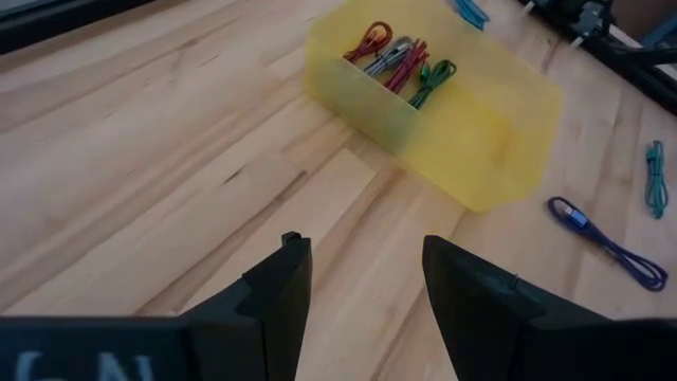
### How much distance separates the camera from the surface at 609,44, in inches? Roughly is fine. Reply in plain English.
In camera coordinates, the surface at 609,44 has a depth of 24 in.

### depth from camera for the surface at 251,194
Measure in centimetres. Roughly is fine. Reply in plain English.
From the viewpoint of this photo, the surface at 251,194 is 29 cm away.

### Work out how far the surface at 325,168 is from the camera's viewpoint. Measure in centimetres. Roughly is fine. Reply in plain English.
The camera sees the surface at 325,168 at a depth of 33 cm.

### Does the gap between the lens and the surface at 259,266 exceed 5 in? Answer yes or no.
no

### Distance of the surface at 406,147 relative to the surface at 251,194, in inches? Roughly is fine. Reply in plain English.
The surface at 251,194 and the surface at 406,147 sit about 6 in from each other.

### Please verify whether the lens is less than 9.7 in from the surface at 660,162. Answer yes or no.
no

